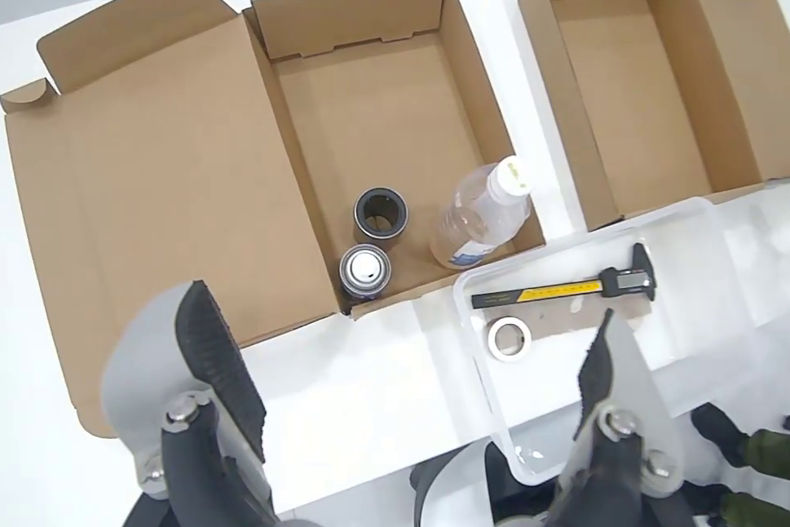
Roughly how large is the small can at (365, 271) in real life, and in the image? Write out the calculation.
Physical span ≈ 4.8 cm
Edges: (365, 244), (365, 300)
Span in the image = 300 - 244 = 56 px
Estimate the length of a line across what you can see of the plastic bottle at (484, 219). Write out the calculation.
Physical span ≈ 6.0 cm
Edges: (459, 184), (502, 244)
Span in the image = √((502 - 459)² + (244 - 184)²) = 74 px
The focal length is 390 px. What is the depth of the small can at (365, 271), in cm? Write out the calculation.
Depth = focal length × physical span / span in the image = 390 × 4.8 / 56 = 33.4 cm
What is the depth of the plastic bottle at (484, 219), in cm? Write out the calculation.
Depth = focal length × physical span / span in the image = 390 × 6.0 / 74 = 31.6 cm
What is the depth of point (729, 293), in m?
0.404
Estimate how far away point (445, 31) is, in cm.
44.5
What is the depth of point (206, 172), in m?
0.360
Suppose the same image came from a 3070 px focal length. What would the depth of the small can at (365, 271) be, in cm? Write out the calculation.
Depth = focal length × physical span / span in the image = 3070 × 4.8 / 56 = 263.1 cm
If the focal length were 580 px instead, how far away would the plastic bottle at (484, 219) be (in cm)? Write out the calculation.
Depth = focal length × physical span / span in the image = 580 × 6.0 / 74 = 47.0 cm
